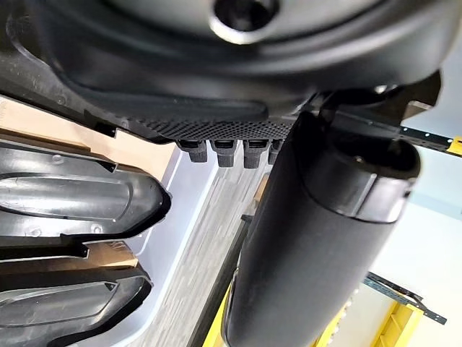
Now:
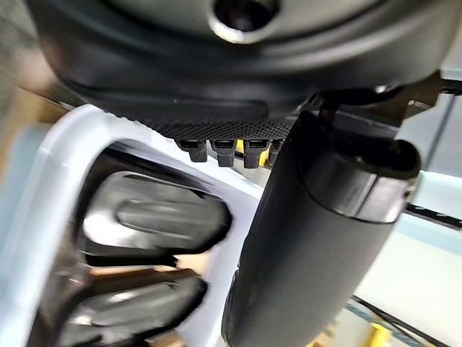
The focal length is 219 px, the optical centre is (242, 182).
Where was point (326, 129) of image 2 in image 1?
on the gripper
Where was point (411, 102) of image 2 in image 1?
on the gripper
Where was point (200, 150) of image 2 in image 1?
on the gripper
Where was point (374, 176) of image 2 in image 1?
on the gripper
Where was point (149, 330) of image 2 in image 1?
[90, 232]
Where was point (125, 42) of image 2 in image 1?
on the gripper
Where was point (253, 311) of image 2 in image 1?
on the gripper
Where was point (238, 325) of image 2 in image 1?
on the gripper
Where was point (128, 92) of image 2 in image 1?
on the gripper
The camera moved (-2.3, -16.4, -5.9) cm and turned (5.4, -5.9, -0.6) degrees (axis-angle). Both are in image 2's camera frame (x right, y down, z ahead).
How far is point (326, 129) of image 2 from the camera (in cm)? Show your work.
Same point in image 1: it moves with the camera, so can't triangulate
Estimated depth ≈ 5.2 cm
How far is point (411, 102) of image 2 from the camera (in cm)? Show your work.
Same point in image 1: it moves with the camera, so can't triangulate
Estimated depth ≈ 5.0 cm
